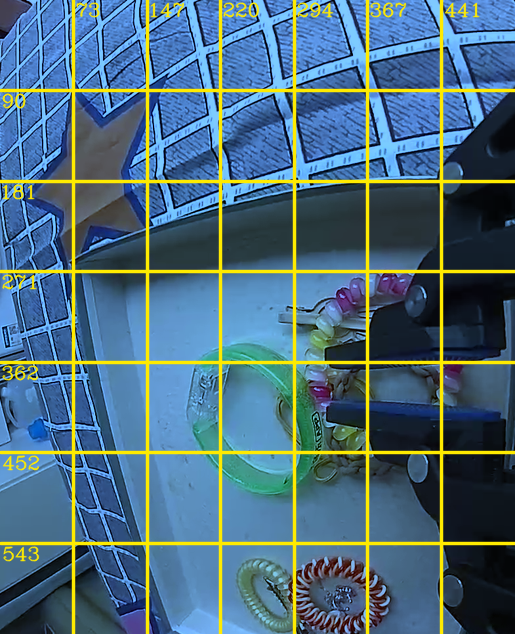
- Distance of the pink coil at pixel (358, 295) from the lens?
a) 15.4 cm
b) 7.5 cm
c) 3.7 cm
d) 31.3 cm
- a)
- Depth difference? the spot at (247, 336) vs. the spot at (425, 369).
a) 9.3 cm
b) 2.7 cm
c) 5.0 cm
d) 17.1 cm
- c)
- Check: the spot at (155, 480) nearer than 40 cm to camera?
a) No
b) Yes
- b)
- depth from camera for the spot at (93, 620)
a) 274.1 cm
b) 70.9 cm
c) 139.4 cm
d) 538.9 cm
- b)
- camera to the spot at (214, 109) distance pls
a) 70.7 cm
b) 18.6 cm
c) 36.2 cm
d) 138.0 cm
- b)
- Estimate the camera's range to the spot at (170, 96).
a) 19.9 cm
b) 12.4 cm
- a)
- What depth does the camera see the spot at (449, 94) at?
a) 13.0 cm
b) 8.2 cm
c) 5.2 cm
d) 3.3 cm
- a)
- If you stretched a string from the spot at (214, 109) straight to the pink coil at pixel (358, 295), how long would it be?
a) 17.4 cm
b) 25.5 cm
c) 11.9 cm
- c)
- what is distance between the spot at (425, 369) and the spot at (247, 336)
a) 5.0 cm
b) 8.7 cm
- b)
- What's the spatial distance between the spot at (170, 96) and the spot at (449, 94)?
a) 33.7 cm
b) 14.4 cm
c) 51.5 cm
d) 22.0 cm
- b)
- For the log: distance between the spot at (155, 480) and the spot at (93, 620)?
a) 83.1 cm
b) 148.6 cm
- a)
